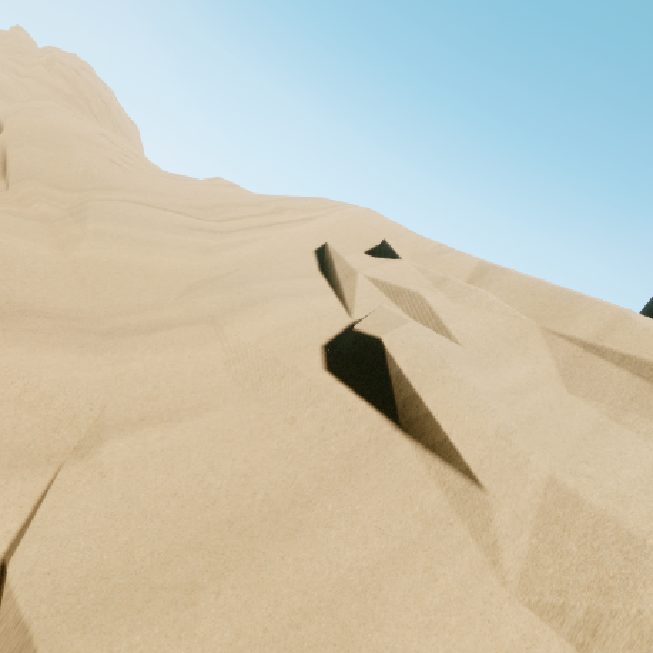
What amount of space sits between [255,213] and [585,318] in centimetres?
441

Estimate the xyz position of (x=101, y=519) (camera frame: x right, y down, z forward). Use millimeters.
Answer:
(-986, 839, 2160)

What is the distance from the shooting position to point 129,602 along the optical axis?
6.17 ft

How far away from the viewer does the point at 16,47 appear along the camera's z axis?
47352 mm

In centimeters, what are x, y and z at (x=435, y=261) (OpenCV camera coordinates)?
(107, -65, 438)

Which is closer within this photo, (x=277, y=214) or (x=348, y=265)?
(x=348, y=265)

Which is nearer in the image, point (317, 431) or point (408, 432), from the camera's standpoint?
point (408, 432)

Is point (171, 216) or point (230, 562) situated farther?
point (171, 216)

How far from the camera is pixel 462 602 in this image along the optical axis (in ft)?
6.18

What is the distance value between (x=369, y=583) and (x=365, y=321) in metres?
1.44

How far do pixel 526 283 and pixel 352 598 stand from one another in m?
2.66

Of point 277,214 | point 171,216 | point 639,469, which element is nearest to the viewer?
point 639,469

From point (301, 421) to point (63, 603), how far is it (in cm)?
129

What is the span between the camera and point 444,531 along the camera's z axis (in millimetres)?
2102

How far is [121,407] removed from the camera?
272 cm

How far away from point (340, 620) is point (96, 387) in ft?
6.09

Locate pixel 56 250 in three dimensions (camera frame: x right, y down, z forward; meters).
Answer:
(-2.41, -0.70, 4.16)

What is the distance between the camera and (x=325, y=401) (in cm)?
274

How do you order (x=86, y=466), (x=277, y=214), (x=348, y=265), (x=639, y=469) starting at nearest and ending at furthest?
(x=639, y=469)
(x=86, y=466)
(x=348, y=265)
(x=277, y=214)

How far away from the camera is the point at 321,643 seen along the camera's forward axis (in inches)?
70.9

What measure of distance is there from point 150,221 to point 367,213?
263cm

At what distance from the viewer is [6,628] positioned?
1828 mm

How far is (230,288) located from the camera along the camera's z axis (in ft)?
12.8
